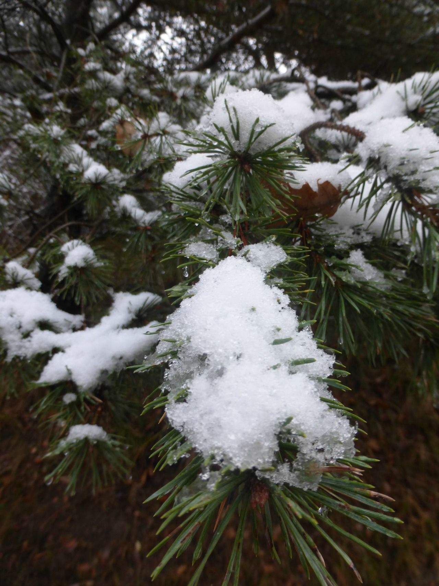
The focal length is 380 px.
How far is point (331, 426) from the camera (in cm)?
47.7
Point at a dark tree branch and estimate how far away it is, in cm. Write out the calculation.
Position in the image: (236, 37)
Edges: (193, 71), (274, 8)
Size in the image = sqrt((274 - 193)^2 + (71 - 8)^2) = 103 px
Real size: about 45.0 cm
Distance from the camera = focal length * real size / size in the image = 380 * 45.0 / 103 = 166.0 cm
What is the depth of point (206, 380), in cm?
48.4
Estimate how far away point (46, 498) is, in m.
2.175
